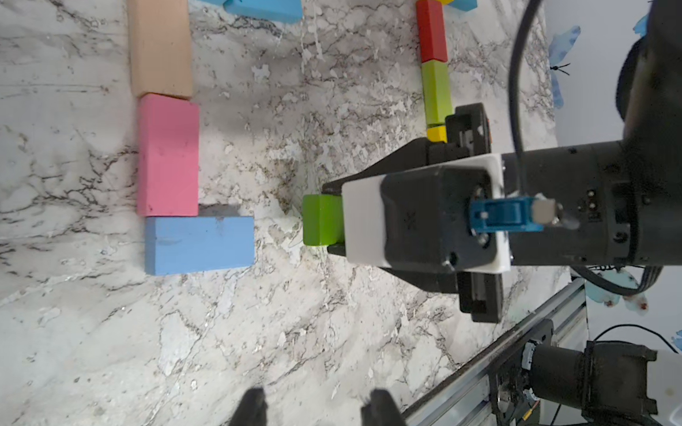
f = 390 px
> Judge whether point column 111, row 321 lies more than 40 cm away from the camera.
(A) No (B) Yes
A
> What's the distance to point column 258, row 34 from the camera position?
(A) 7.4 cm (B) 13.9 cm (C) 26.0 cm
C
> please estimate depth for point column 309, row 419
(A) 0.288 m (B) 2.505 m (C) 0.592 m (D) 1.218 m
A
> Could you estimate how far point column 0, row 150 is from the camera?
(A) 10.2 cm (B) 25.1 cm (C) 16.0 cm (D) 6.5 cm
C
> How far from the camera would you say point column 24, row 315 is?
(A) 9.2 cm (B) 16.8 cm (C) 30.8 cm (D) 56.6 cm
B
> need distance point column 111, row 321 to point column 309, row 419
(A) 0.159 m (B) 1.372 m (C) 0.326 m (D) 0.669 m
A
